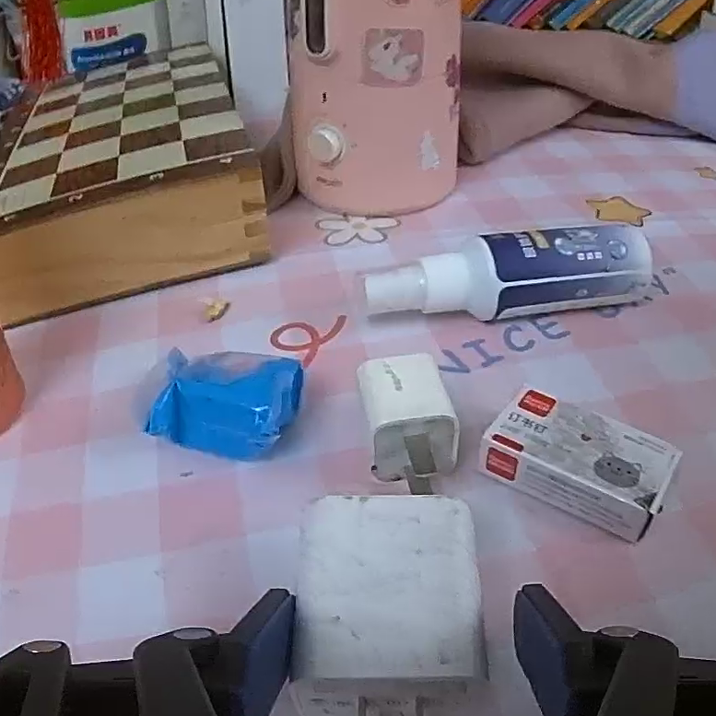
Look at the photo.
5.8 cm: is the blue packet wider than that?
Nope.
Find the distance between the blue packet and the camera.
21 cm.
